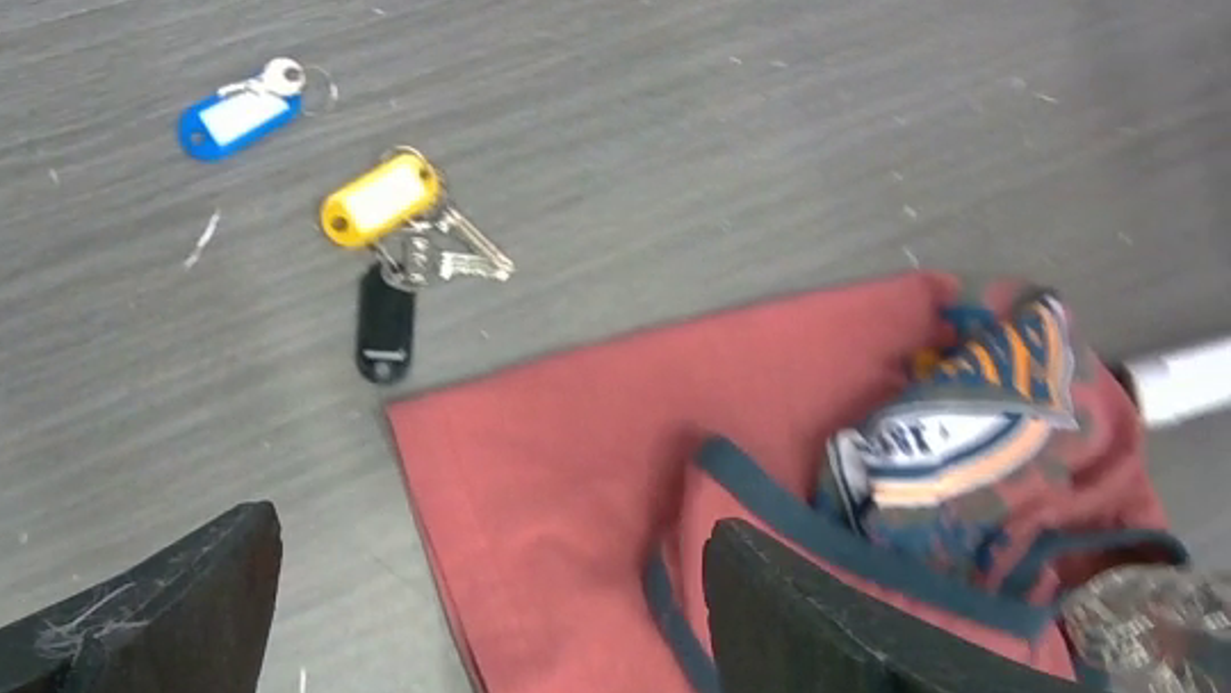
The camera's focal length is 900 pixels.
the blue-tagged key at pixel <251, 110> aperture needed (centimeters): 2.3
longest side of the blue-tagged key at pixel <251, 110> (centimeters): 5.2
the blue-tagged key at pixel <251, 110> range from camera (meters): 0.333
